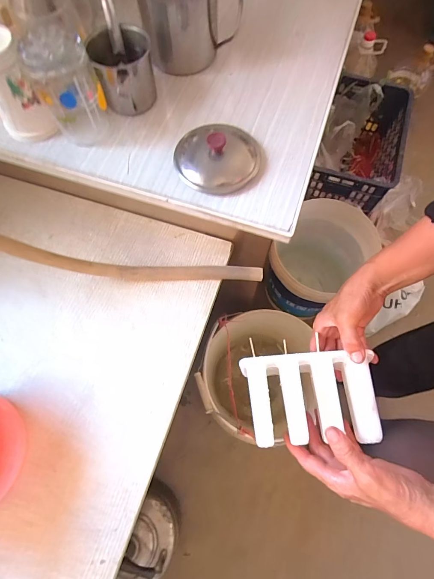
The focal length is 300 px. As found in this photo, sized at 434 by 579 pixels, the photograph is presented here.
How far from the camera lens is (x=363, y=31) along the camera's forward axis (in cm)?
131.7

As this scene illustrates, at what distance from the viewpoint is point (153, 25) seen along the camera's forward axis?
0.387 metres

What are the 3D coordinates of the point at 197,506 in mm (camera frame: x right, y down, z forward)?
(-60, 668, 939)

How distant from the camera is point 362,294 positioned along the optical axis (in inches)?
15.01

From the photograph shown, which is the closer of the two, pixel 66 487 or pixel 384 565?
pixel 66 487

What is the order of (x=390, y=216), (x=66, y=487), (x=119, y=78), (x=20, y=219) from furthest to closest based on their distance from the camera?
(x=390, y=216) → (x=20, y=219) → (x=66, y=487) → (x=119, y=78)

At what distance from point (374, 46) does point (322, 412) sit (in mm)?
1458

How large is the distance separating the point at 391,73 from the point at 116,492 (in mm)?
1699

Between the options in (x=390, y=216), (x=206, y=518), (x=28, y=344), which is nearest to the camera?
(x=28, y=344)

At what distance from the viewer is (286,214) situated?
0.346 meters

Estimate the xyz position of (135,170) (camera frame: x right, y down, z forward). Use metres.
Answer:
(-0.099, -0.145, 0.372)

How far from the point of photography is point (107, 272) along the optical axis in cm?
47.2

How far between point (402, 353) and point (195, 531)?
801mm

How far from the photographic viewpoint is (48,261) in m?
0.429

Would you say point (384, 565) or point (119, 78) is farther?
point (384, 565)

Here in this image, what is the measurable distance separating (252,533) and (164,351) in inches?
34.23

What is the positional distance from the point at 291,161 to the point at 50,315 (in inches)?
16.67

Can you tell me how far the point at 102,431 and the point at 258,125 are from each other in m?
0.463

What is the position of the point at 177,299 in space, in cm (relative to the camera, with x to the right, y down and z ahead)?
(-6.4, 1.6, 49.0)

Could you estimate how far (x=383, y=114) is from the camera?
1.312 metres

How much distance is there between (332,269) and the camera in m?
1.208

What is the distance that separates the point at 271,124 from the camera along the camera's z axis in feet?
1.296

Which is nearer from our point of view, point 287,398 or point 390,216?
point 287,398
